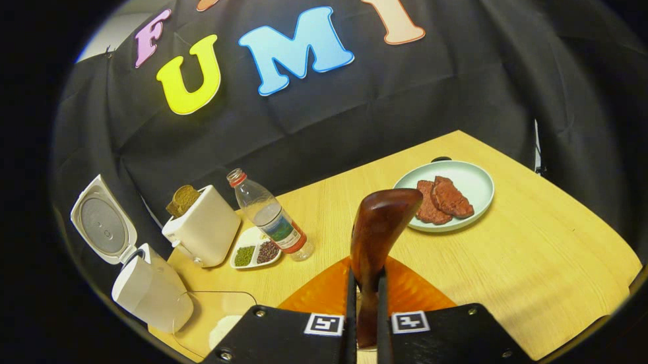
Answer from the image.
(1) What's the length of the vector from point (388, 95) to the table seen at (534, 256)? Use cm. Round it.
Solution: 70
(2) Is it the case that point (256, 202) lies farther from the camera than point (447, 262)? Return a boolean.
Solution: True
